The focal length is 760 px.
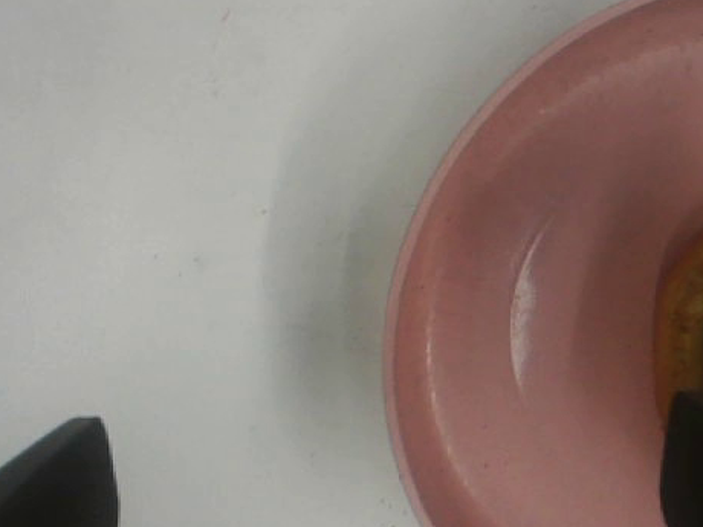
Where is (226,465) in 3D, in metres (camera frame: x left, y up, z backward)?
(0.039, -0.063, -0.239)

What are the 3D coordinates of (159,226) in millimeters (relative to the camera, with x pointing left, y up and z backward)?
(58, 11, -232)

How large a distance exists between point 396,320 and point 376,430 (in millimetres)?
38

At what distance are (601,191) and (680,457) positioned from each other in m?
0.136

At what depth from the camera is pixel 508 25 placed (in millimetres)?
236

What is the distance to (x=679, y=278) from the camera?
23.0 centimetres

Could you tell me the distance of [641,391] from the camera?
0.242m

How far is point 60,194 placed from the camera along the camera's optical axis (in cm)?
22.9

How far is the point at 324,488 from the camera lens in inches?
9.52

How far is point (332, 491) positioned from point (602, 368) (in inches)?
3.70

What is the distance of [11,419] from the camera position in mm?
232

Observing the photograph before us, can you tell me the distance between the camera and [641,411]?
24.2cm

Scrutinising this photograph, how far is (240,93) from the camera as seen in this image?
23.1 cm

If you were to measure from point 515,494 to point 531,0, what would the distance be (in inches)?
6.08

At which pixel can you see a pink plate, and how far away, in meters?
[528,382], 0.240 meters
